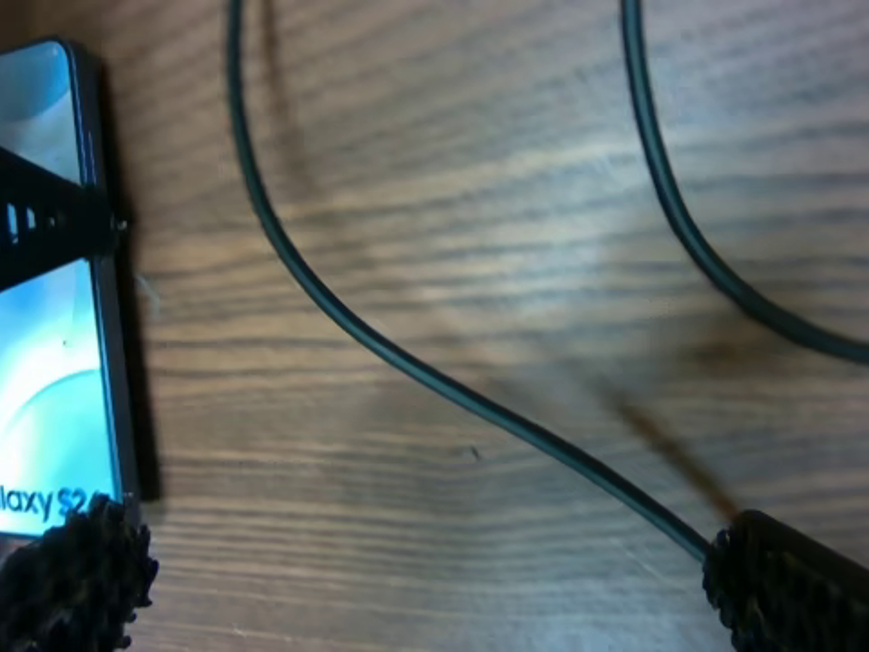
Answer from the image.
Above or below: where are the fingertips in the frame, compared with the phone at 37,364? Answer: Below.
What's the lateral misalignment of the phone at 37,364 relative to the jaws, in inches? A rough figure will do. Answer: Left by 5 inches.
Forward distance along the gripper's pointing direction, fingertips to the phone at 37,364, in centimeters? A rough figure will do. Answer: About 9 centimeters.
